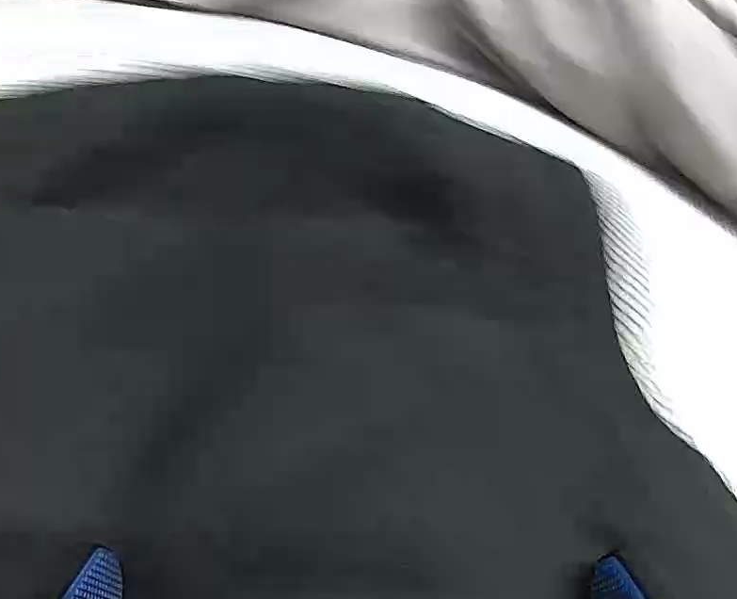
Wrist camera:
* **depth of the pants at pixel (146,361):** 147 millimetres.
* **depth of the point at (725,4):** 393 millimetres.
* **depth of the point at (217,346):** 153 millimetres.
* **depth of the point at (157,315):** 158 millimetres.
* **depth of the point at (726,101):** 393 millimetres.
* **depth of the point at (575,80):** 463 millimetres.
